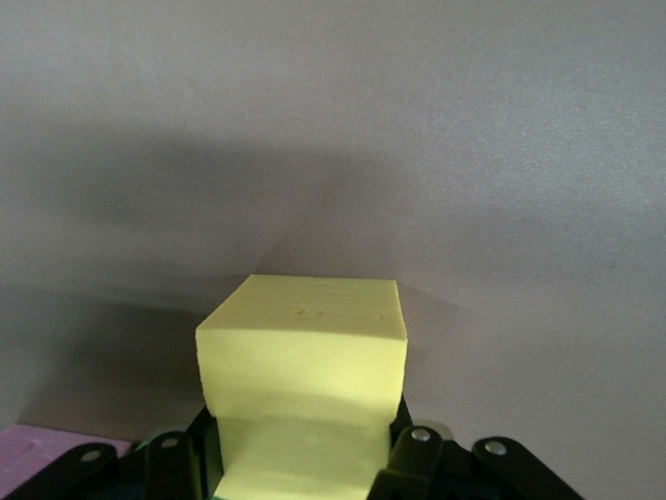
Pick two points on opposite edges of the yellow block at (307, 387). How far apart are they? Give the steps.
Physical size ≈ 5.9 cm
Opposite edges: (203, 387), (401, 387)
Size in the image = 401 - 203 = 198 px
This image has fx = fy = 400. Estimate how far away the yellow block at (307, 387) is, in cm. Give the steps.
Depth = focal length × physical size / size in the image = 400 × 5.9 / 198 = 11.9 cm
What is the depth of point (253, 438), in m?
0.12
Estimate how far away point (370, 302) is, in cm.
14.0
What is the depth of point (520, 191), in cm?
16.0
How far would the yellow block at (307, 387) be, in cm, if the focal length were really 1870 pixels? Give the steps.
Depth = focal length × physical size / size in the image = 1870 × 5.9 / 198 = 55.7 cm
